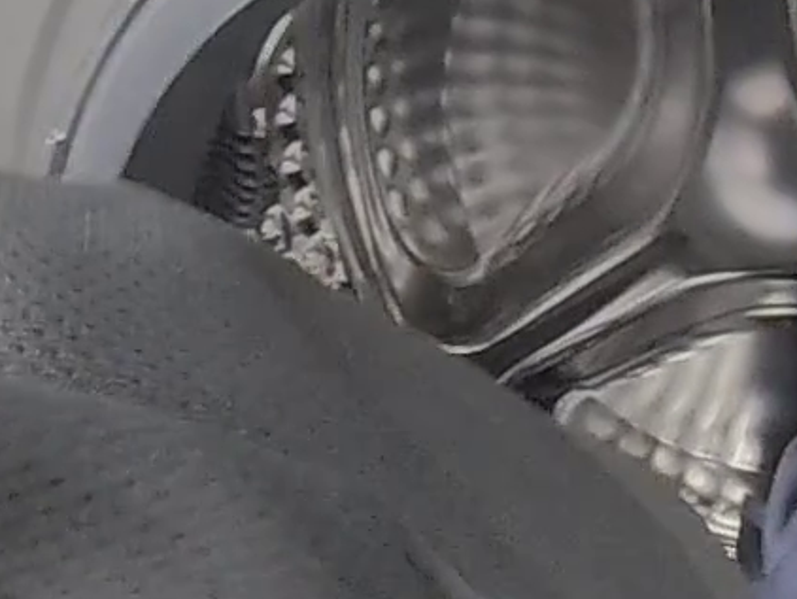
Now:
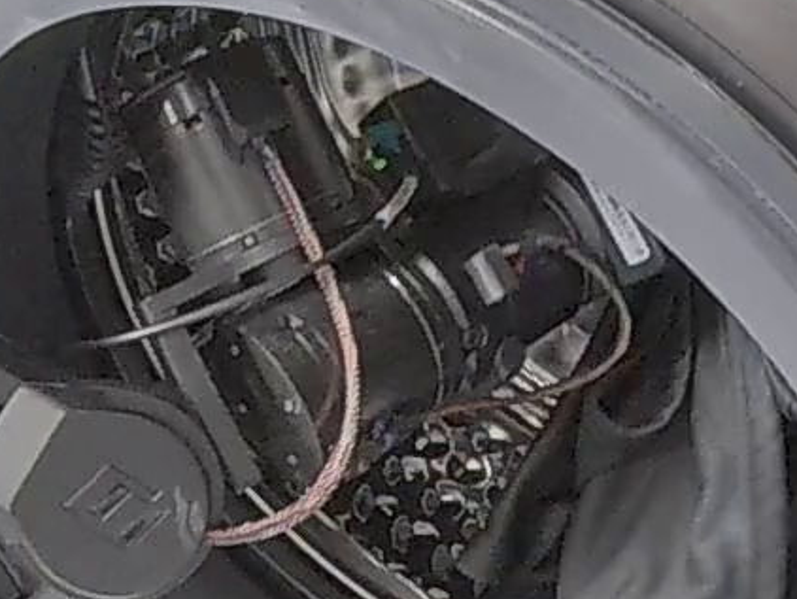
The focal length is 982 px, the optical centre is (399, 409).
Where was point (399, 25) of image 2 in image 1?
out of view
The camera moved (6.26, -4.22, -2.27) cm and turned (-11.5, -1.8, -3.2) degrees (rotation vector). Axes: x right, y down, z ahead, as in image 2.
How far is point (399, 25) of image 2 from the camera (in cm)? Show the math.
In image 1: out of view, so can't triangulate
Depth by eye: about 13.6 cm
